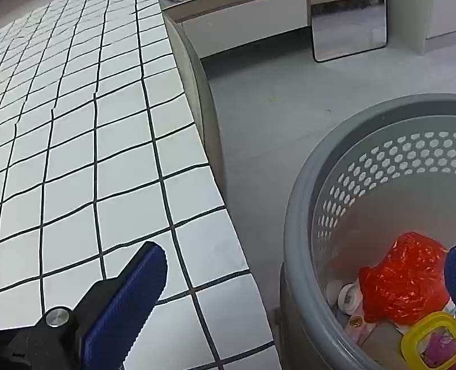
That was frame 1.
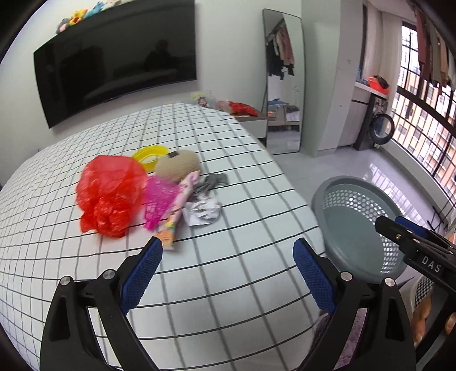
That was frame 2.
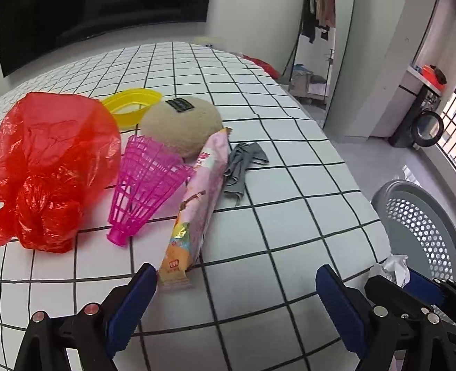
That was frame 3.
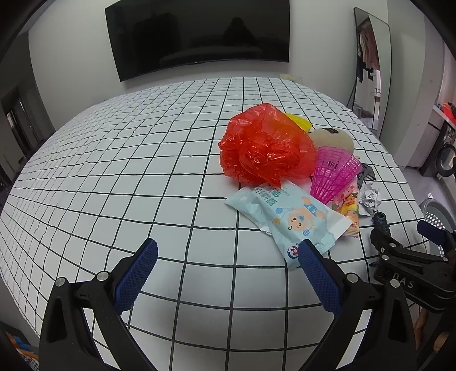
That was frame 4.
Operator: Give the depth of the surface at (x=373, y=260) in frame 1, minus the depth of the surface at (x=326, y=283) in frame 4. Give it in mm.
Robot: 311 mm.
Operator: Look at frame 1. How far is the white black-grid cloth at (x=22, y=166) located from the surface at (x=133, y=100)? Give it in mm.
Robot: Around 112 mm.
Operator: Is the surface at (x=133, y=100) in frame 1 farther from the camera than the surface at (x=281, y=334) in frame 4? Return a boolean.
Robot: True
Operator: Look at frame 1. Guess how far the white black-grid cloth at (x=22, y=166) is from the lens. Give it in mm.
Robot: Around 256 mm.
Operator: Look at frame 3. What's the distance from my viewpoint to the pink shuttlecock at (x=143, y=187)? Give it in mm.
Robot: Around 122 mm.
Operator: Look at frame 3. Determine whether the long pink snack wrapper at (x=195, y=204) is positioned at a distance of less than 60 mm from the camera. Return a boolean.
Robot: False
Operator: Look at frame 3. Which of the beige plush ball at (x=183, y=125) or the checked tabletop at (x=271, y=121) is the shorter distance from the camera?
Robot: The beige plush ball.
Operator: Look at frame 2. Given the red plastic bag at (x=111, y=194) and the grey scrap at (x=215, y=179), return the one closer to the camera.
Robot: The red plastic bag.
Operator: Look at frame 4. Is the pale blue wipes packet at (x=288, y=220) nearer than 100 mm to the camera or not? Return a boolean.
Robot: False
